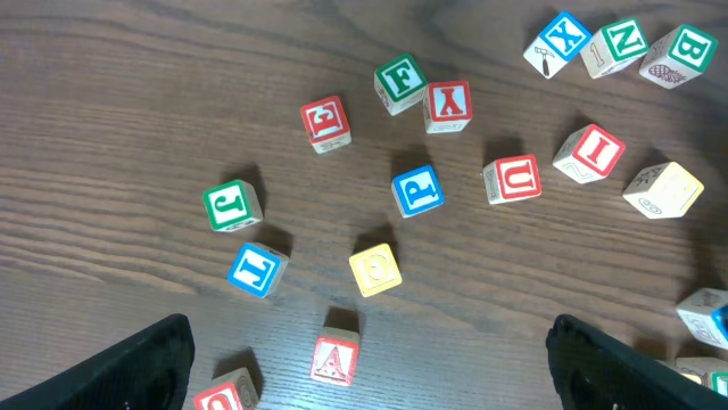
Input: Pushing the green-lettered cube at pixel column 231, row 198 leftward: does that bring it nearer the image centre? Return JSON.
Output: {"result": "no"}
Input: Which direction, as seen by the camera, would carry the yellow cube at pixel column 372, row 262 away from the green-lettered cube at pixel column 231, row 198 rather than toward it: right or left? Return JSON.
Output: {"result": "right"}
